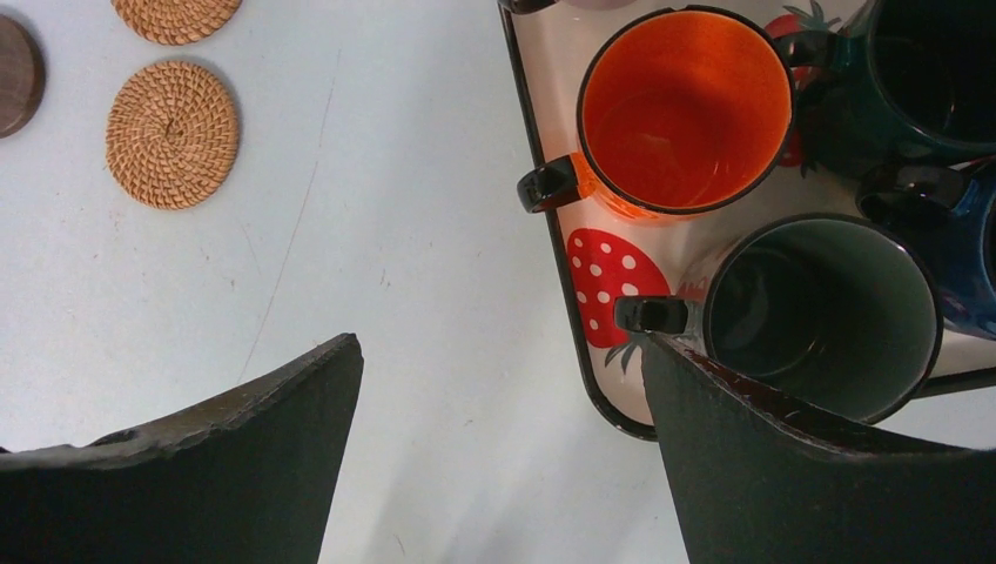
<question>Lateral offset direction of the orange cup at [686, 99] relative to the TCP: left or right? Format: JSON</question>
<answer>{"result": "right"}</answer>
<question>Looking at the gripper, is the dark green cup at [917, 38] off to its left or its right? Format: JSON</question>
<answer>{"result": "right"}</answer>
<question>How much approach distance remains between the fingertips and the tan coaster at [170, 120]? Give it in cm. Format: JSON</question>
<answer>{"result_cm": 21.9}</answer>
<question>sideways move needed to align with the tan coaster at [170, 120]? Give it in cm. Format: JSON Use signs: + is right.</question>
<answer>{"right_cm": -22.5}</answer>
<question>How far forward of the tool tip is the dark green cup at [917, 38], along the tool axis? Give it in cm. Format: JSON</question>
<answer>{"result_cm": 17.2}</answer>
